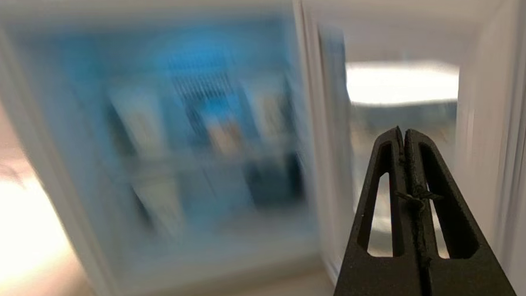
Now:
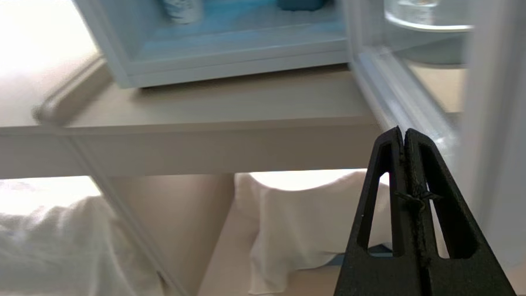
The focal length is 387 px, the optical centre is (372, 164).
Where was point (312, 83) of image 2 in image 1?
[291, 286]
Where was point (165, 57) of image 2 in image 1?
[153, 278]
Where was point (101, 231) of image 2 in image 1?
out of view
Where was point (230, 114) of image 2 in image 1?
out of view
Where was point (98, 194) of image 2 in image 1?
out of view
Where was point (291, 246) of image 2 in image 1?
out of view
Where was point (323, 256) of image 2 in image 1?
out of view
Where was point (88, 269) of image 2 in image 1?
out of view
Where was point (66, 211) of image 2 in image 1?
out of view
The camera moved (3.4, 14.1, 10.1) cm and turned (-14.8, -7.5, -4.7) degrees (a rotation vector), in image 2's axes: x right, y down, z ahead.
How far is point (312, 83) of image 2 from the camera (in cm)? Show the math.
In image 1: (291, 286)
Lens distortion: small
Without the rotation = (291, 286) rotated by (14.8, 7.5, 4.7) degrees = (340, 176)
Parallax in y = 176 - 83 = 93 px
Pixels from centre = 176 - 164 = 12 px
Depth = (focal length * move down - pixels from centre * move ahead) / parallax = (387 * 14.1 - 12 * 10.1) / 93 = (5456.7 - 121.2) / 93 = 5335.5 / 93 = 57.4 cm
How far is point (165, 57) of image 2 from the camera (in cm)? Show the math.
In image 1: (153, 278)
Lens distortion: small
Without the rotation = (153, 278) rotated by (14.8, 7.5, 4.7) degrees = (218, 157)
Parallax in y = 157 - 57 = 100 px
Pixels from centre = 157 - 164 = -7 px
Depth = (focal length * move down - pixels from centre * move ahead) / parallax = (387 * 14.1 - (-7) * 10.1) / 100 = (5456.7 - (-70.7)) / 100 = 5527.4 / 100 = 55.3 cm
